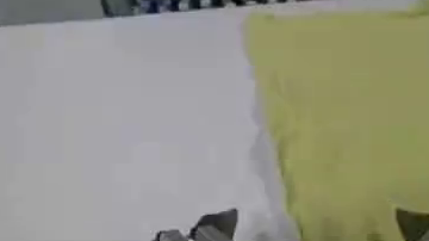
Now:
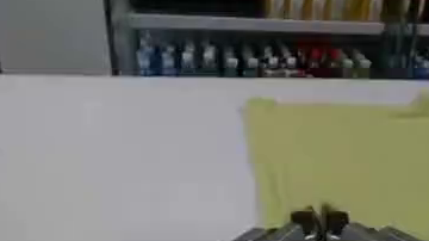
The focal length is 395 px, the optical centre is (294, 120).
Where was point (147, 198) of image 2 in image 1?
[128, 124]
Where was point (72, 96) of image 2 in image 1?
[54, 40]
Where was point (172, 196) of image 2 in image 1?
[154, 119]
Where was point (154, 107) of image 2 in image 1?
[138, 43]
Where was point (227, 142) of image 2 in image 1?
[213, 67]
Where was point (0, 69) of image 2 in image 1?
hidden
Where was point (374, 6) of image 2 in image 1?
out of view
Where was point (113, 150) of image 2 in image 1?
[95, 85]
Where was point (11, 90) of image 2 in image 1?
out of view
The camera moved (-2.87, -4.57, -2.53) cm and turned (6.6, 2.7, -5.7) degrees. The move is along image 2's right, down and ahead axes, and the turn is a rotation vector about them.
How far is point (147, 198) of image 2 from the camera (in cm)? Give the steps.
Match in image 1: (128, 124)
Lens distortion: small
Corrected for the turn = (128, 124) rotated by (-6.6, -2.7, 5.7) degrees = (103, 152)
Shift in y = 152 - 198 = -46 px
Pixels from centre = 152 - 120 = 32 px
Depth = (focal length * move down - pixels from centre * move ahead) / shift = (395 * (-4.57) - 32 * (-2.53)) / (-46) = (-1805.15 - (-80.96)) / (-46) = -1724.19 / (-46) = 37.5 cm
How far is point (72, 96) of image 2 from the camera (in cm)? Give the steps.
Match in image 1: (54, 40)
Lens distortion: small
Corrected for the turn = (54, 40) rotated by (-6.6, -2.7, 5.7) degrees = (40, 60)
Shift in y = 60 - 96 = -36 px
Pixels from centre = 60 - 120 = -60 px
Depth = (focal length * move down - pixels from centre * move ahead) / shift = (395 * (-4.57) - (-60) * (-2.53)) / (-36) = (-1805.15 - 151.8) / (-36) = -1956.95 / (-36) = 54.4 cm
